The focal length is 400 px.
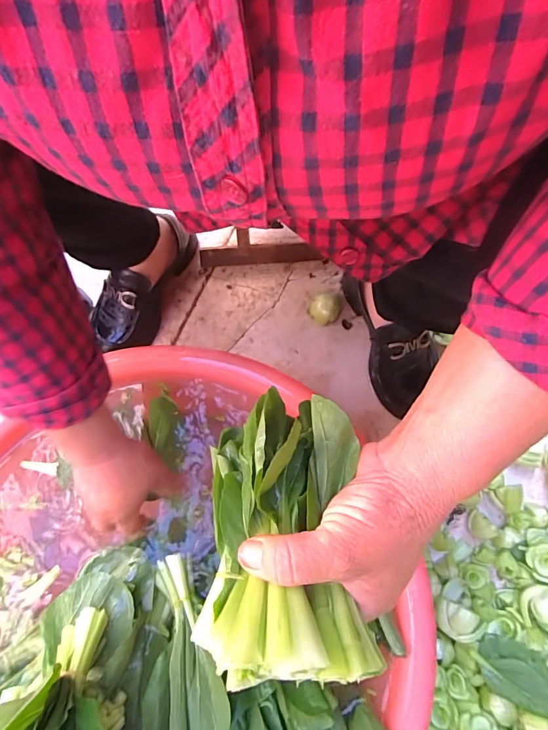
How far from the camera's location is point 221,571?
0.860 ft

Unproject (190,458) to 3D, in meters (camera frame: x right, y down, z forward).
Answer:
(-0.095, 0.106, 0.455)

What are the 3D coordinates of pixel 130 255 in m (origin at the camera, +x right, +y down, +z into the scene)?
(-0.198, -0.151, 0.550)

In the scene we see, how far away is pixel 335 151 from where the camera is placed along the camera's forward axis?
14.4cm

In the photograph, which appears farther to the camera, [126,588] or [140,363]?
[140,363]

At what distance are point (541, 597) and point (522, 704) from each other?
11.0 centimetres

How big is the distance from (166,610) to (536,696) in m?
0.403

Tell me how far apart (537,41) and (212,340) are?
549 millimetres

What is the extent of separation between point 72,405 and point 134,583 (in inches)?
8.42

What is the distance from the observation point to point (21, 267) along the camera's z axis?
0.829 feet

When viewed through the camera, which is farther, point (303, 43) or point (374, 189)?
point (374, 189)

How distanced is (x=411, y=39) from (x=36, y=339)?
27.1 cm

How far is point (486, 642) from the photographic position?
47.6 centimetres

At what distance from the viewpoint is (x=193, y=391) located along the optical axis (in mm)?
471

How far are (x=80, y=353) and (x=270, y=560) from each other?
214mm

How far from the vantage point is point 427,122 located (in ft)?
0.438

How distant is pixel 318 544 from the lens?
203 millimetres

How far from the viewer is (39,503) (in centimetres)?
43.5

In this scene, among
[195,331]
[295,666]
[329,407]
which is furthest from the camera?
[195,331]

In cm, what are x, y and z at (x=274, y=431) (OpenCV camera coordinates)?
(0.0, 4.4, 26.6)

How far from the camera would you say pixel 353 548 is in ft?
0.658

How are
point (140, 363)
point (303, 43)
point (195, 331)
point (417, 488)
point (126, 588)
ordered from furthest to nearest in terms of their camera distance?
point (195, 331) → point (140, 363) → point (126, 588) → point (417, 488) → point (303, 43)

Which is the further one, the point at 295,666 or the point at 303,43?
the point at 295,666
